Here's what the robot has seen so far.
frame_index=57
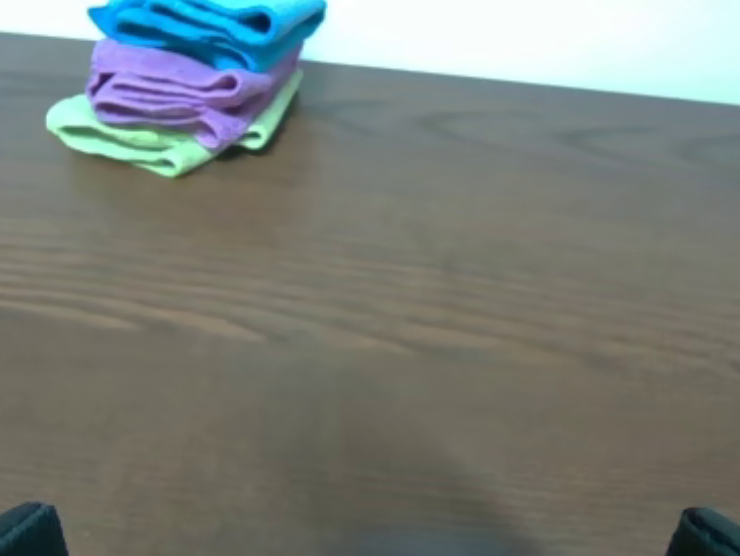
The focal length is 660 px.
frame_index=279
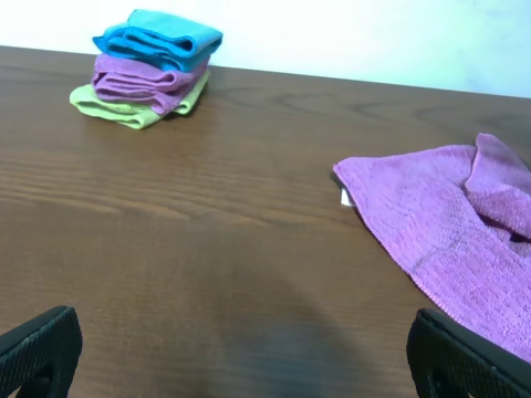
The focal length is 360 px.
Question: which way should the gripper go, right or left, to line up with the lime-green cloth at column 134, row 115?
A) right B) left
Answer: B)

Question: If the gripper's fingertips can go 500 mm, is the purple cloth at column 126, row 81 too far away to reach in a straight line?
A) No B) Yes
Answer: A)

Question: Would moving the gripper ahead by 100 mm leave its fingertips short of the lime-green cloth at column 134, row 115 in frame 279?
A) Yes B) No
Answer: A)

